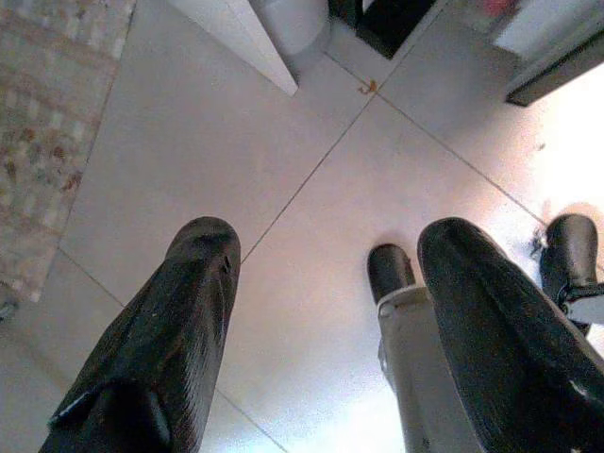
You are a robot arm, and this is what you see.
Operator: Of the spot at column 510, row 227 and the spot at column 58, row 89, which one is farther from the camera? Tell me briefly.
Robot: Farther: the spot at column 58, row 89
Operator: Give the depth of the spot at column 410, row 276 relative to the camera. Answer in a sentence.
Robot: That's 0.579 m.
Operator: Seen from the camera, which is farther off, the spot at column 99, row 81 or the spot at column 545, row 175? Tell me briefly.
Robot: Looks like the spot at column 99, row 81.
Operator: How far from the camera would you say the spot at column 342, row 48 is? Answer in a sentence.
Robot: I'd say 0.601 m.
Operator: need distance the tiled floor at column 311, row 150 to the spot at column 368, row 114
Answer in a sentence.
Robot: My estimate is 0.105 m.
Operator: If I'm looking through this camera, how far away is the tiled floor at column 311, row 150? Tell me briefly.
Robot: Approximately 0.622 m.
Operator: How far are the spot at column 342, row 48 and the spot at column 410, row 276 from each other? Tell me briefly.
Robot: About 0.370 m, straight-line.
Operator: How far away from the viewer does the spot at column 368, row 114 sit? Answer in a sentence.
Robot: I'd estimate 0.603 m.
